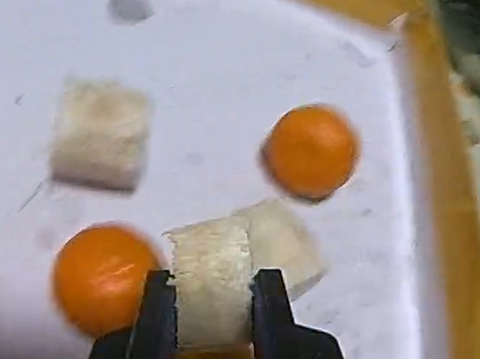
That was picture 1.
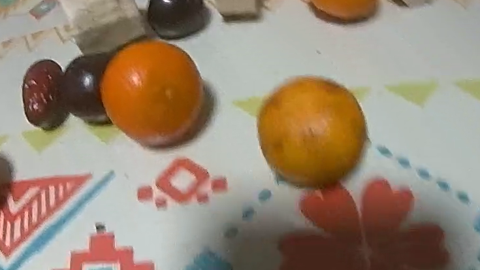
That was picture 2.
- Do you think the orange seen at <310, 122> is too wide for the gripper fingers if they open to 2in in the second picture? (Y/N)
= N.
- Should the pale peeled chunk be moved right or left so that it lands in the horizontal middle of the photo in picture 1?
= right
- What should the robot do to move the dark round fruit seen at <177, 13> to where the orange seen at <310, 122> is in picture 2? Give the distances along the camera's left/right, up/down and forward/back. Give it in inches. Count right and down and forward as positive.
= [2.1, 2.1, -2.0]
